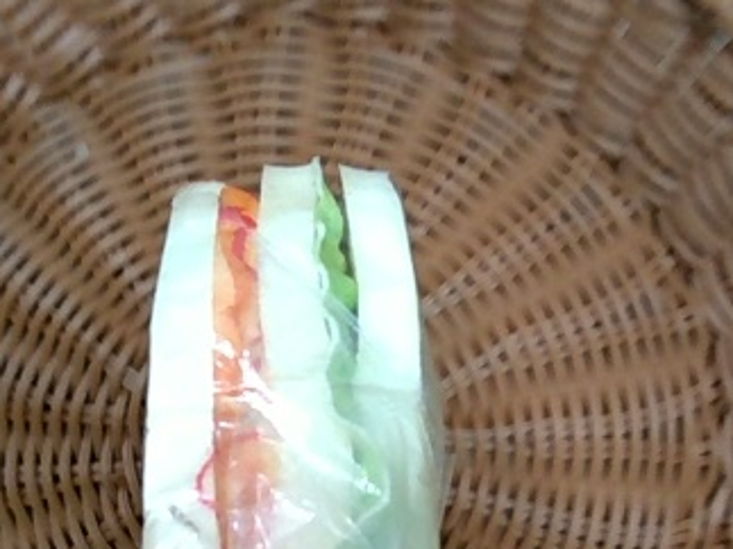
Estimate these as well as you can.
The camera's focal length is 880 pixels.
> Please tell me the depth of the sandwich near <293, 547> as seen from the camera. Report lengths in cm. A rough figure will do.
11 centimeters
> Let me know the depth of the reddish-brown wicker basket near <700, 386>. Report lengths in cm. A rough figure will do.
22 centimeters
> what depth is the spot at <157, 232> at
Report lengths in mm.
230 millimeters
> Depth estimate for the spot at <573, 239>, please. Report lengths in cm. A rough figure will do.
22 centimeters
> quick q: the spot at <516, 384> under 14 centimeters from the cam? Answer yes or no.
no
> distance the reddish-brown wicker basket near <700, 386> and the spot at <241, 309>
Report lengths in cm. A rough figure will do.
14 centimeters
